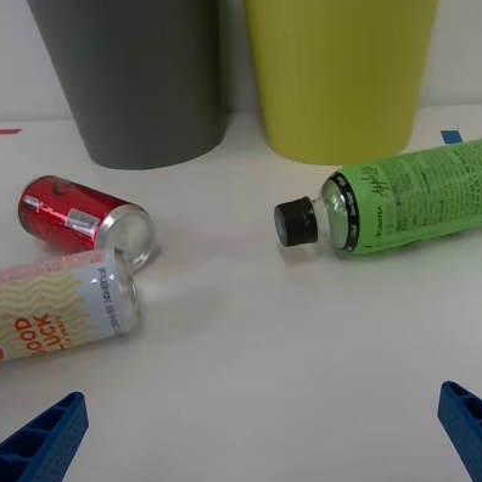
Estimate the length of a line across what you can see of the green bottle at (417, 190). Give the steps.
Actual size: about 5.9 cm
Opposite edges: (410, 154), (427, 239)
Size in pixels = sqrt((427 - 410)^2 + (239 - 154)^2) = 87 px
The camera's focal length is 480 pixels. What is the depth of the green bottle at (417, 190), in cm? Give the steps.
Distance from the camera = focal length * actual size / size in pixels = 480 * 5.9 / 87 = 32.6 cm
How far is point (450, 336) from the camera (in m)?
0.277
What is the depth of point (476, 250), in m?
0.343
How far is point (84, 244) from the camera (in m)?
0.328
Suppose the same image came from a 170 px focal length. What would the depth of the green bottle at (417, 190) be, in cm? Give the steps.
Distance from the camera = focal length * actual size / size in pixels = 170 * 5.9 / 87 = 11.5 cm
